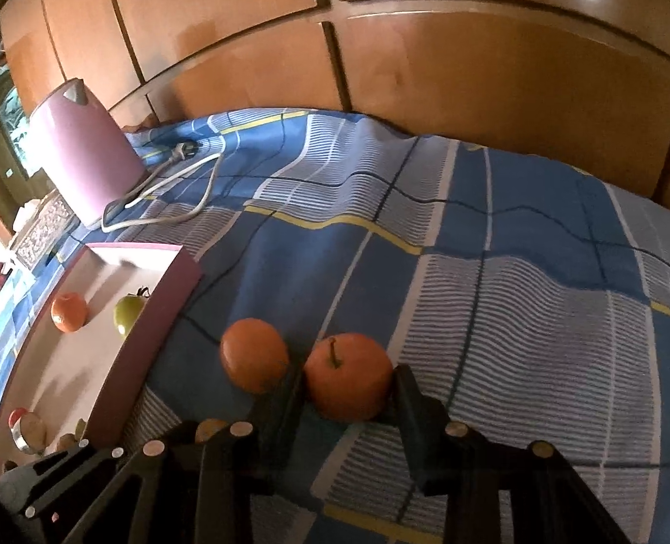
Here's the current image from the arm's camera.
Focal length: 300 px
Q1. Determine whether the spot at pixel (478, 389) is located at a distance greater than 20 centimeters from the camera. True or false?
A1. False

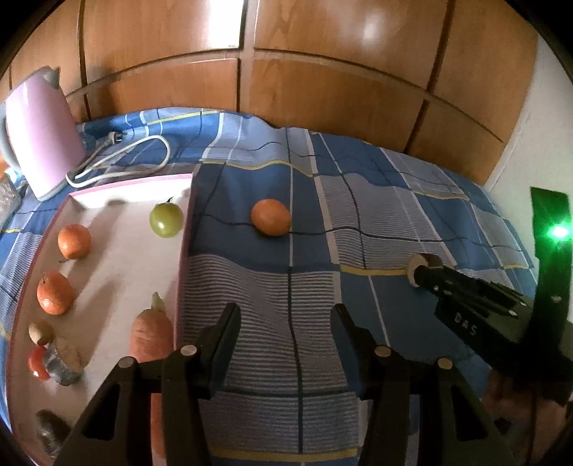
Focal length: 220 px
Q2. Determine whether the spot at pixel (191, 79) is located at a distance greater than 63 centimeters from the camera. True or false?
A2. False

